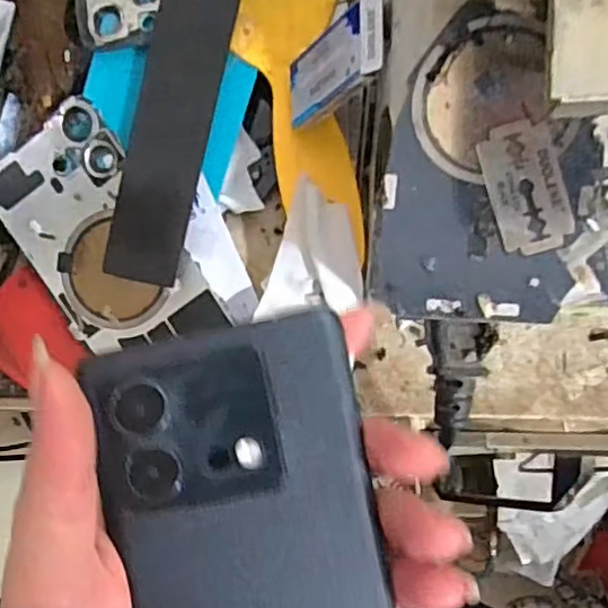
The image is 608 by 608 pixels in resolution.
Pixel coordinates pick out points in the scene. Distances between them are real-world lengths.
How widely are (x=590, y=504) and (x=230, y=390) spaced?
0.874m

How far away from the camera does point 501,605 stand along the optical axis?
3.729ft

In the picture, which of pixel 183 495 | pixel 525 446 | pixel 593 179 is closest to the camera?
pixel 183 495

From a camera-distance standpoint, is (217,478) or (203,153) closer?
(217,478)

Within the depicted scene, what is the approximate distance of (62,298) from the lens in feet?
1.007

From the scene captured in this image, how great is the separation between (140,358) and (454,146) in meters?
0.131

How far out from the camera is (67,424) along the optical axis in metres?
0.154

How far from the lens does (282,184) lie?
31.0 cm

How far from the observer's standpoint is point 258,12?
0.322 m

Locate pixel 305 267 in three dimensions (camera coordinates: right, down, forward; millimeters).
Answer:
(-2, -12, 302)

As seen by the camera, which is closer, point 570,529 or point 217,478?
point 217,478

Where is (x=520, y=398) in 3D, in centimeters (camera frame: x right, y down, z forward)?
(9.2, 4.6, 31.4)

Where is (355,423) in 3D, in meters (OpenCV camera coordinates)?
(0.013, 0.034, 0.187)

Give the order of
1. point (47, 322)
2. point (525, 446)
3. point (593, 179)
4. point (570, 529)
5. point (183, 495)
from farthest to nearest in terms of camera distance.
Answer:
point (570, 529)
point (525, 446)
point (47, 322)
point (593, 179)
point (183, 495)

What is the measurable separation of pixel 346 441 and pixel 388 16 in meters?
0.159

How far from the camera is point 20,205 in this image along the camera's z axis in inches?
12.10

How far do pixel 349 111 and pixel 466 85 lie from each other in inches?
2.84

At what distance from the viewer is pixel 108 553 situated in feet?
0.561

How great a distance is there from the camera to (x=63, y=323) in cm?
30.6

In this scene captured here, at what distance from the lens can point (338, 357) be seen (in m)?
0.190

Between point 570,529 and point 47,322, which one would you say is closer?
point 47,322

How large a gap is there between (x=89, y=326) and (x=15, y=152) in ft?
0.276

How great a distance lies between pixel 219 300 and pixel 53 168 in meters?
0.097
